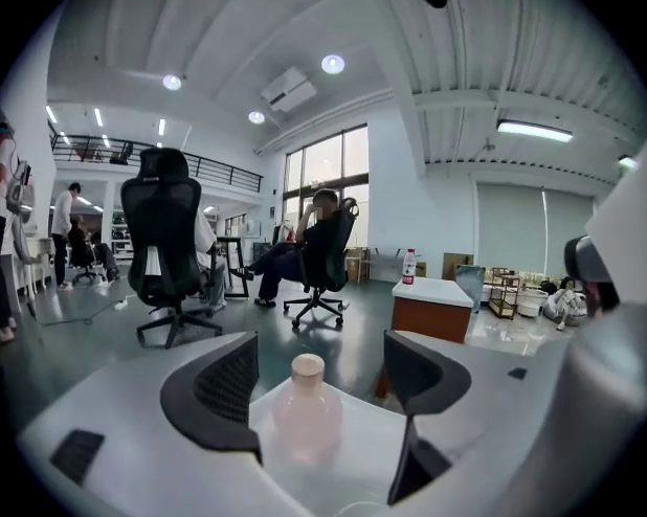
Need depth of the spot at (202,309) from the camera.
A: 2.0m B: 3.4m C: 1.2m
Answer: C
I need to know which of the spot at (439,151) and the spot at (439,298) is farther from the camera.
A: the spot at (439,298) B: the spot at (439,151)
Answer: B
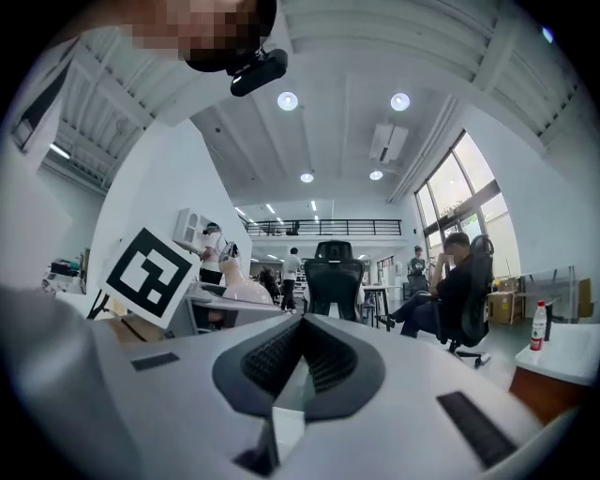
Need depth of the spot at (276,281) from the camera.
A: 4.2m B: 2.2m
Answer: A
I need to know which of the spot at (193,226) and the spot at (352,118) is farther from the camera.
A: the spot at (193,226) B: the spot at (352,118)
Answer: B
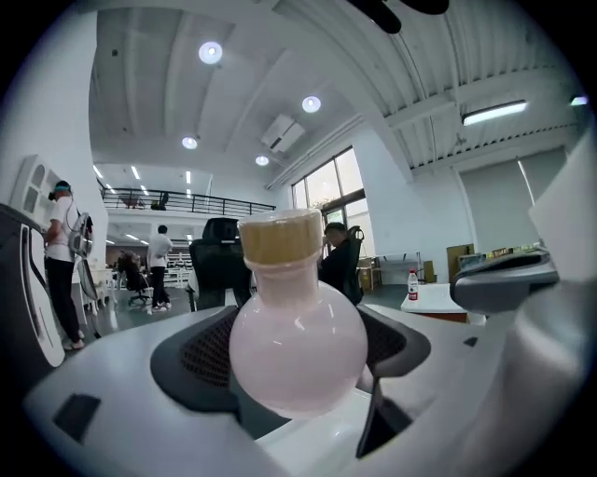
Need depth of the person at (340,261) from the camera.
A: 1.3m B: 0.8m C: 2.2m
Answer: A
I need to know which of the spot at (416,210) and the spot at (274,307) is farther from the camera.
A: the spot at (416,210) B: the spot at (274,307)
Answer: A
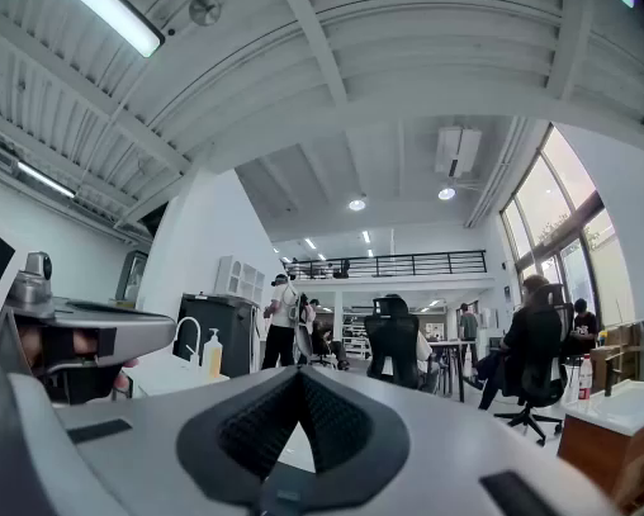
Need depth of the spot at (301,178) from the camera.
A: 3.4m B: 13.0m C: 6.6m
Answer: C
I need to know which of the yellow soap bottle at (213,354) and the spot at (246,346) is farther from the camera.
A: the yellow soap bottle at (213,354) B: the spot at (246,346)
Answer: B
